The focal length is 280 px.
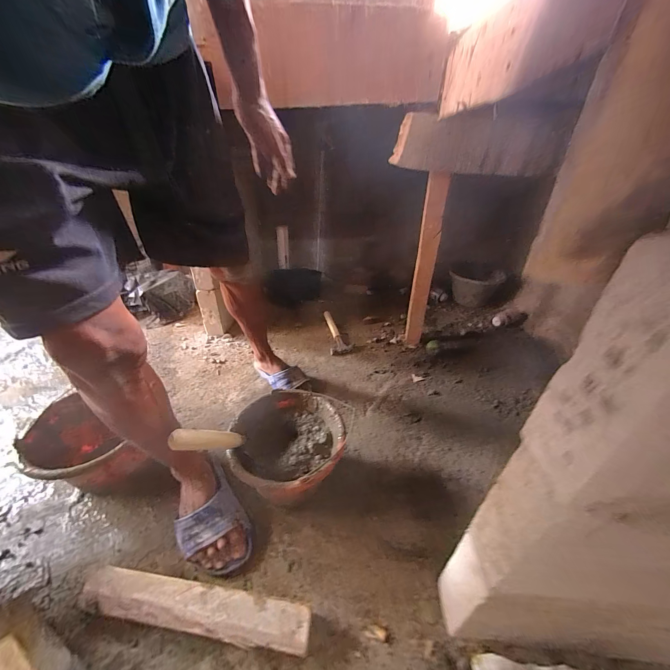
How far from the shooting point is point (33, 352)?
106.4 cm

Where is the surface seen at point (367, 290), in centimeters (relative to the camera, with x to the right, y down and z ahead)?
(18.1, -25.2, 159.8)

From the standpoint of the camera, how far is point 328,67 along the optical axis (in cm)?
70.3

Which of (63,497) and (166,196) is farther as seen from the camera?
(63,497)

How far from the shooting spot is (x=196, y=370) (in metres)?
1.00

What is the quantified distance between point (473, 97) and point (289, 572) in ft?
3.00

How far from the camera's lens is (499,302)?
1.36 m

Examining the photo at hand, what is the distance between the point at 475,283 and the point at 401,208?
20.61 inches

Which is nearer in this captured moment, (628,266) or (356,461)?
(628,266)

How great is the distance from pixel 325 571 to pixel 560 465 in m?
0.49

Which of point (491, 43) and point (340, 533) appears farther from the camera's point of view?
point (340, 533)

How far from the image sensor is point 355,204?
1.36 m

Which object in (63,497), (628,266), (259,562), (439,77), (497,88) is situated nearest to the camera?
(628,266)

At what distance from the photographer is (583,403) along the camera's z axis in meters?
0.22

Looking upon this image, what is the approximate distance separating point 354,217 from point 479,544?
1.34 meters

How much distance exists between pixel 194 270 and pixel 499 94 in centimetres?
97.4

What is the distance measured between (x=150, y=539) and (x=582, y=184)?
828mm

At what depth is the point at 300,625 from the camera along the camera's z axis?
44.2cm

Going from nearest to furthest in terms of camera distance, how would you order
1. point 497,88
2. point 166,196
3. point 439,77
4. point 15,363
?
point 497,88 → point 166,196 → point 439,77 → point 15,363

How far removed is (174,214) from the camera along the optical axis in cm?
50.2

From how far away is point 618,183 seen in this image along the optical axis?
0.585 ft

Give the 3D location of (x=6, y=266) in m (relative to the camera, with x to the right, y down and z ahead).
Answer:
(-0.303, -0.063, 0.262)

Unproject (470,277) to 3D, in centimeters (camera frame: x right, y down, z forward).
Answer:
(68.6, -29.0, 143.8)
